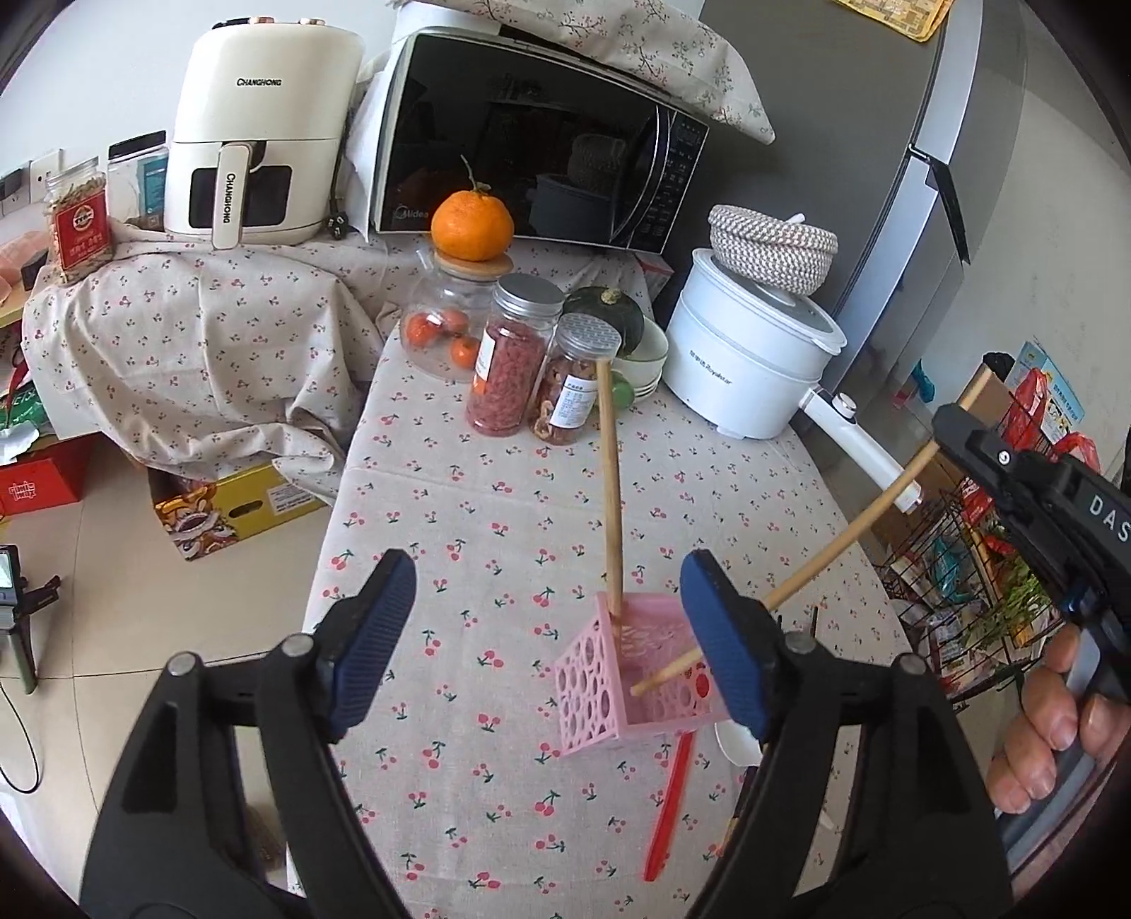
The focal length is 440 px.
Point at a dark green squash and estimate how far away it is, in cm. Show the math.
Location: (610, 305)
Edge pixels: (577, 290), (642, 338)
Apparent size = √((642 - 577)² + (338 - 290)²) = 81 px
Physical size ≈ 9.2 cm
Distance from the camera = focal length × physical size / apparent size = 440 × 9.2 / 81 = 50.0 cm
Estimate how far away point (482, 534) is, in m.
0.332
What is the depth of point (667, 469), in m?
0.453
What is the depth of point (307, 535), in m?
0.600
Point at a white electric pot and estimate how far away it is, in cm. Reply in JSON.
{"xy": [751, 349], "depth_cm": 44.6}
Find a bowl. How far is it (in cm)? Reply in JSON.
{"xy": [642, 368], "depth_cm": 45.1}
